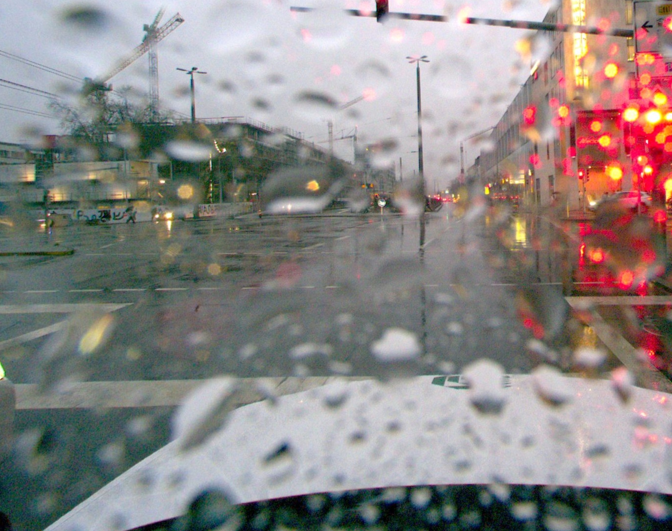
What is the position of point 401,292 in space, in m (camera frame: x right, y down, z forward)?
(1.07, 0.42, 7.65)

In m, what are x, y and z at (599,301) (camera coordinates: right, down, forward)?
(3.63, 0.56, 6.09)

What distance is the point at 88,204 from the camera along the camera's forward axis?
77.6 meters

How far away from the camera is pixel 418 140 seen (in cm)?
4418

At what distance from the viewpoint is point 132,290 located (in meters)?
9.28

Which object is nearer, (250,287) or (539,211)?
(250,287)

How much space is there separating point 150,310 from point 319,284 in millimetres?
2485

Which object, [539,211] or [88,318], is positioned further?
[539,211]

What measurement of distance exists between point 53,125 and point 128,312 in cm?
764

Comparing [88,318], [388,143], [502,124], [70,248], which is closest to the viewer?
[88,318]

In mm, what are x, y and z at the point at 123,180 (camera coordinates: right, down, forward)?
(-25442, -11151, 68648)

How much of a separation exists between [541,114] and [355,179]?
27103 mm

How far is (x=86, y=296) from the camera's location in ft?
26.6

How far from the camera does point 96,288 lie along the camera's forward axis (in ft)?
30.9

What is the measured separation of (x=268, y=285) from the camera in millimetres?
8833

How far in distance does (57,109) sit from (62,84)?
1.95 ft

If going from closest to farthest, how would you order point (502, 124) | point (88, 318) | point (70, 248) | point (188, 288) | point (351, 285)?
point (88, 318) < point (351, 285) < point (188, 288) < point (70, 248) < point (502, 124)

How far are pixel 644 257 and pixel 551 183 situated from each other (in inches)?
1815

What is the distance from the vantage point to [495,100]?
51061mm

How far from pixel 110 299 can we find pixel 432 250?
24.7ft

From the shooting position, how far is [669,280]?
700cm

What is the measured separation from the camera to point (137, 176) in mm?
77617

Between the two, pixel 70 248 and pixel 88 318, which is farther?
pixel 70 248
